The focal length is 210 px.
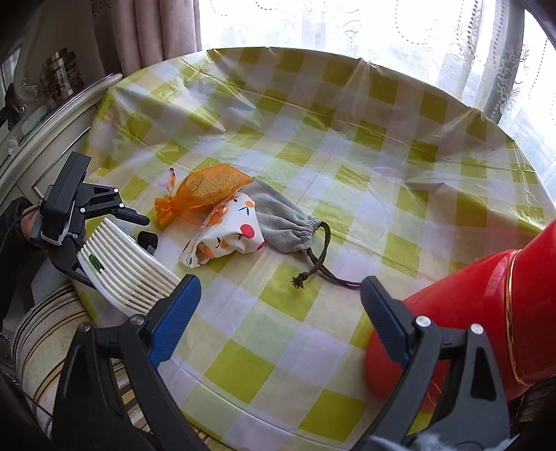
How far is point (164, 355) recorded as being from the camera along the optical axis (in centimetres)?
6.4

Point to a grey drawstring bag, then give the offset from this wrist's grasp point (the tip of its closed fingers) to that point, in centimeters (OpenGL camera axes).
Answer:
(285, 222), offset (0.4, 2.9, -13.5)

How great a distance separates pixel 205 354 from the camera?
0.182 metres

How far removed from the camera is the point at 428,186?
306mm

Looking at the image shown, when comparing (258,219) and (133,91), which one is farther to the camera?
(133,91)

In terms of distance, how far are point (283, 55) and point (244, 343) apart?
542mm

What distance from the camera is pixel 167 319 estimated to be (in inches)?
2.87

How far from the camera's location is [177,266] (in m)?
0.246

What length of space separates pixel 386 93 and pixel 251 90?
0.300 m

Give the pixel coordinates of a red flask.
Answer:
[487,333]

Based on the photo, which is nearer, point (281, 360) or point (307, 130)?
point (281, 360)

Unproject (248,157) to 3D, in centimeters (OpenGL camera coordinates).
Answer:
(-6.0, 10.6, -37.6)

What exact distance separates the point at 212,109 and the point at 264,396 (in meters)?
0.515

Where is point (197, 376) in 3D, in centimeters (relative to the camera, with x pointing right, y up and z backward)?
(-8.8, -17.0, -16.5)

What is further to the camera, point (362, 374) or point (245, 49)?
point (245, 49)

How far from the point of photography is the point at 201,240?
21.4 centimetres

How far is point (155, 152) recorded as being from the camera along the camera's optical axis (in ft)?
1.227

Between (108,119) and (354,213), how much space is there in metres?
0.513

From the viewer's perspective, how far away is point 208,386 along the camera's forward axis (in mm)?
160
